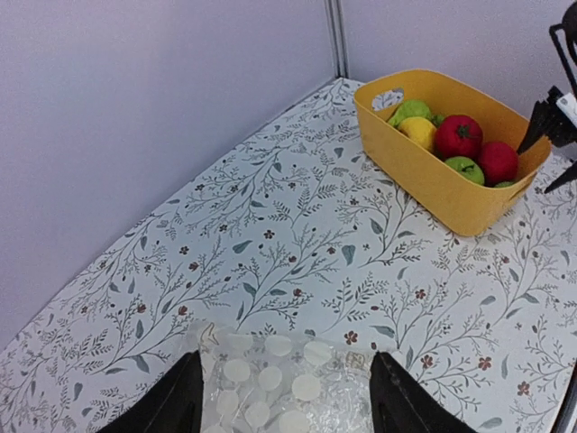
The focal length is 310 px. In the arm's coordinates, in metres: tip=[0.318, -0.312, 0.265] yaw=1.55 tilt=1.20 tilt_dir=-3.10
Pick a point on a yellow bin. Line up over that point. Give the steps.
Yellow bin: pixel (433, 185)
Spot straight below the gripper: (325, 419)
Offset right in the picture ≈ 0.170 m
Offset up in the picture ≈ 0.259 m
Picture right, in the arm's axes = (cos(yaw), sin(yaw)) = (cos(1.55), sin(1.55)) = (0.021, 1.000)
Picture up, in the arm's axes = (-sin(yaw), cos(yaw)) = (-1.000, 0.021)
Move = offset right · picture right + offset up · picture up = 0.170 · (0.021, 1.000) + 0.259 · (-1.000, 0.021) = (-0.255, 0.175) m
Goal = tip + move = (0.318, -0.312) + (-0.255, 0.175) = (0.063, -0.137) m
Length of the move = √((-0.255)² + 0.175²) = 0.309 m
Lined up to begin with (within 0.02 m)? 0.309 ≥ 0.02, so no
